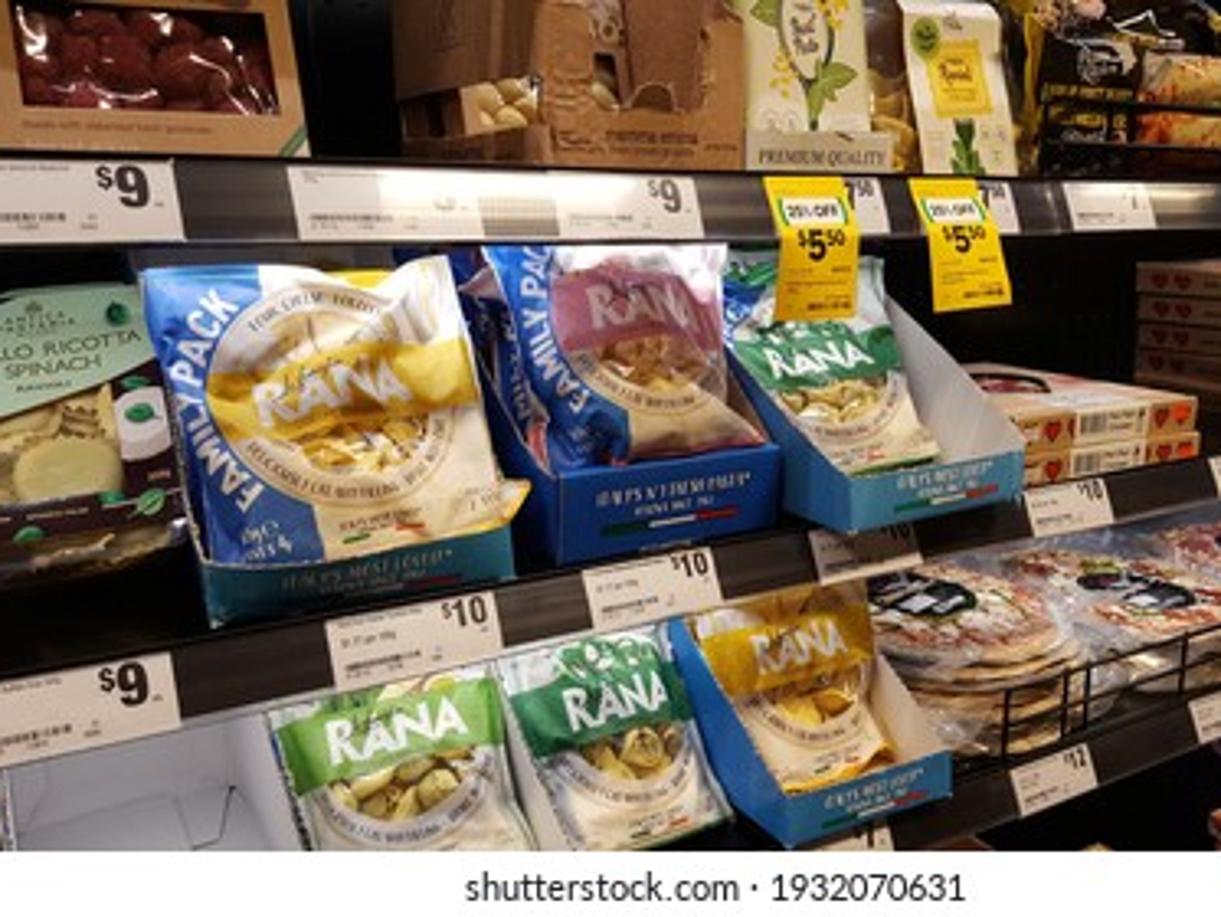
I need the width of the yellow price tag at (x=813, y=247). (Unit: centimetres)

Approximately 5.5 cm.

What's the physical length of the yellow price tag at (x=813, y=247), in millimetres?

Around 99 mm, longest side.

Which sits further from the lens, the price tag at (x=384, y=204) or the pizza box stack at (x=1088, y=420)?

It would be the pizza box stack.

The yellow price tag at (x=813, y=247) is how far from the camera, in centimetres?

Looks like 129.5 cm.

